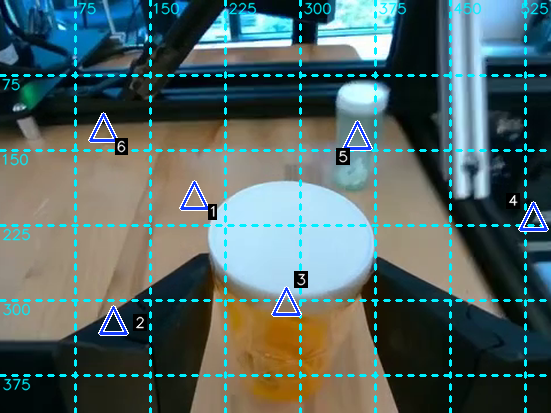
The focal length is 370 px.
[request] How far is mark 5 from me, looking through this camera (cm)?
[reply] 21.9 centimeters
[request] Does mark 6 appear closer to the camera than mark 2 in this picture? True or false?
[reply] false
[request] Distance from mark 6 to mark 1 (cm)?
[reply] 12.9 centimeters
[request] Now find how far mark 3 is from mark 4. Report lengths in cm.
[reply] 38.0 centimeters
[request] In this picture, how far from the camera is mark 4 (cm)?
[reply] 37.4 centimeters
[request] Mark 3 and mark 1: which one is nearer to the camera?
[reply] mark 3
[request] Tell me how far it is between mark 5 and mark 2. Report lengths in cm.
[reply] 18.2 centimeters
